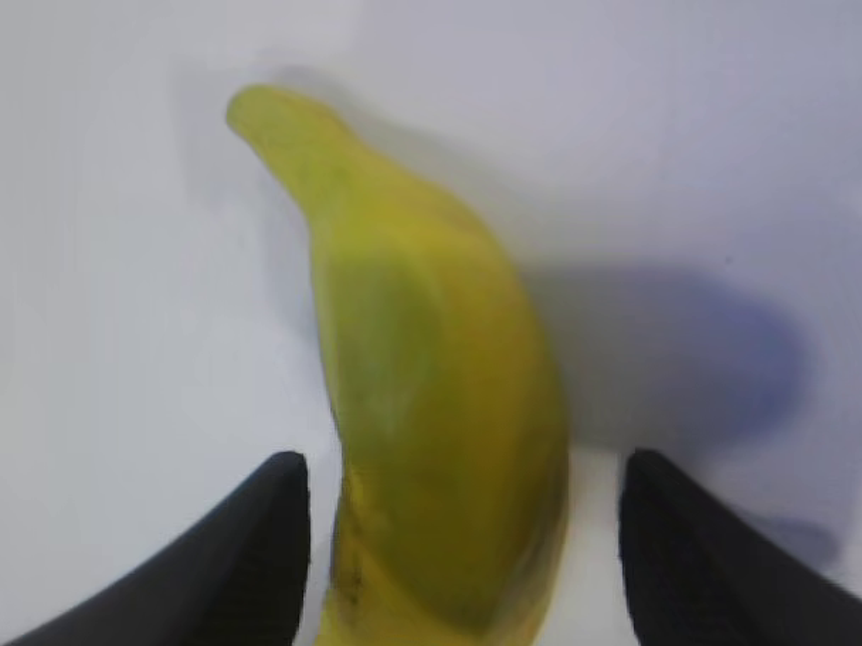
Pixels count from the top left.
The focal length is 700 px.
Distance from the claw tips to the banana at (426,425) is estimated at 2.9 centimeters.
